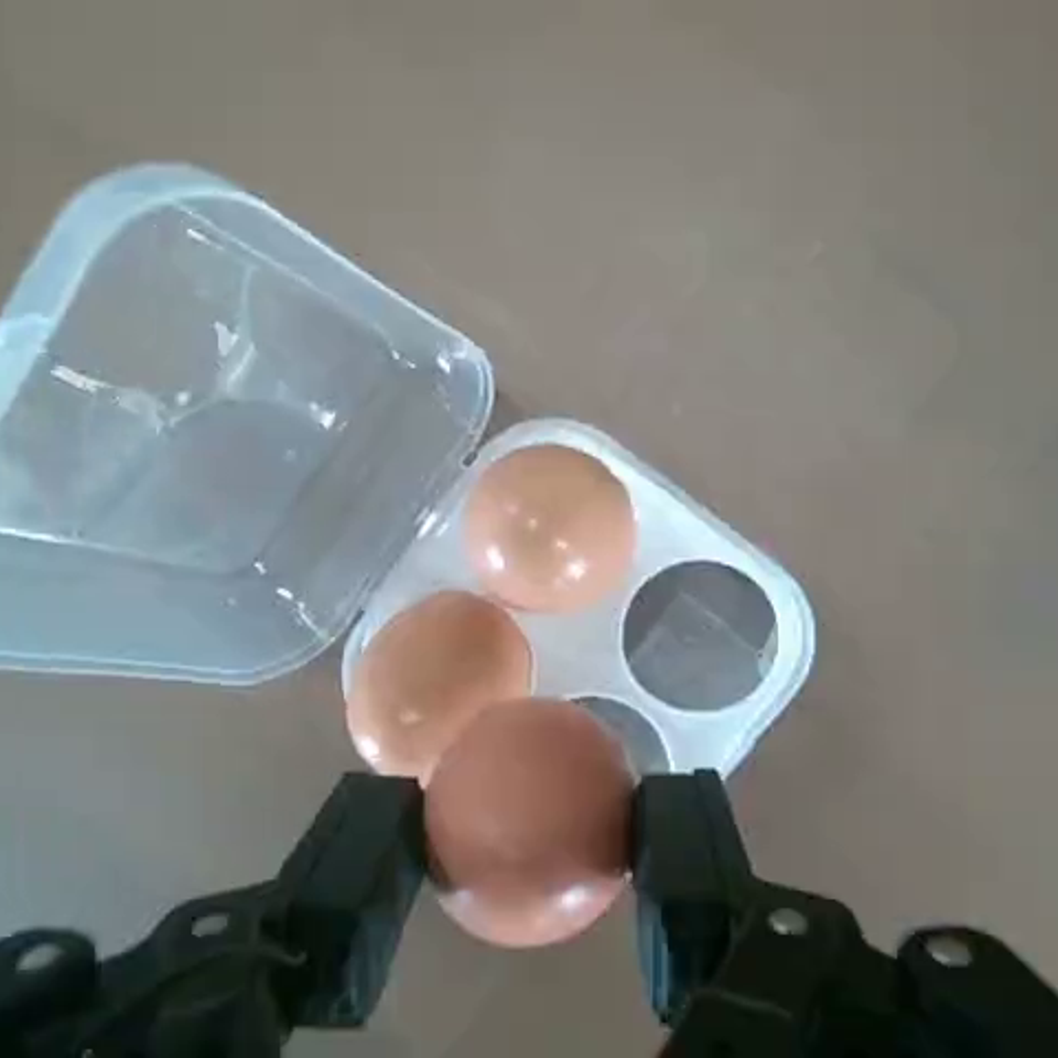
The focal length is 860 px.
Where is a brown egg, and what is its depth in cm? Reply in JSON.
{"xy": [527, 794], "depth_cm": 12.6}
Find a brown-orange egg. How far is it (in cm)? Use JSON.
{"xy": [450, 660], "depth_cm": 21.2}
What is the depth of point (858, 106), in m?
0.236
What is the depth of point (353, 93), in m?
0.244
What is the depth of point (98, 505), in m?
0.182
